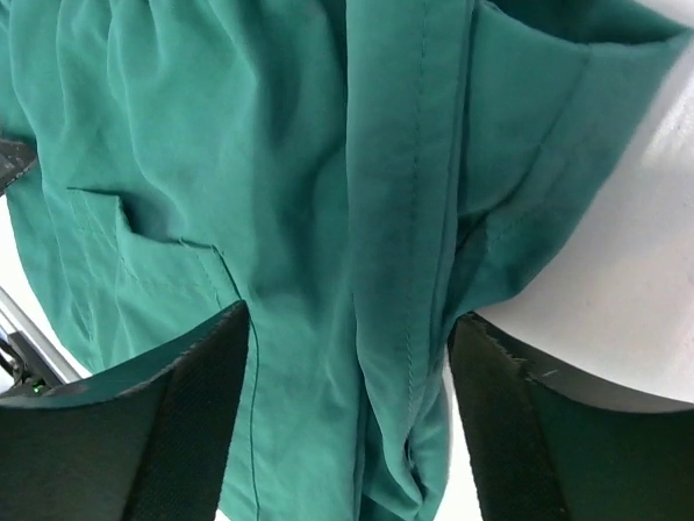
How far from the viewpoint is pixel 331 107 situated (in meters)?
0.14

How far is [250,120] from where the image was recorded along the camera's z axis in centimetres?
14.3

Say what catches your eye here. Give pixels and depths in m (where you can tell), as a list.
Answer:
- stitched pocket (147, 244)
- teal shorts (193, 128): 0.163 m
- table (635, 279): 0.116 m

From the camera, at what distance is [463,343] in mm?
133

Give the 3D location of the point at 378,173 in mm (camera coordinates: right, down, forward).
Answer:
(10, -26, 131)

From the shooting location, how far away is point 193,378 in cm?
10.4

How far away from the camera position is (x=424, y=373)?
0.15m

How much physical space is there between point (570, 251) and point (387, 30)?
7.8cm

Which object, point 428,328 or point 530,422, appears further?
point 428,328

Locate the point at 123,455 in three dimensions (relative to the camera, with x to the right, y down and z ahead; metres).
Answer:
(-0.038, 0.034, 0.077)

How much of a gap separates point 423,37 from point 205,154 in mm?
90

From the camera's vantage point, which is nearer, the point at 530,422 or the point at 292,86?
the point at 530,422

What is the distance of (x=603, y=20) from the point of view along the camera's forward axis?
0.336 feet

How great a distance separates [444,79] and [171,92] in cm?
10.3

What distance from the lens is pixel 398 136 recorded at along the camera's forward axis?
0.12 m

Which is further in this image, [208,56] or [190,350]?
[208,56]

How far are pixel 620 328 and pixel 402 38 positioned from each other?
99mm

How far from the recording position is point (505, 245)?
138mm
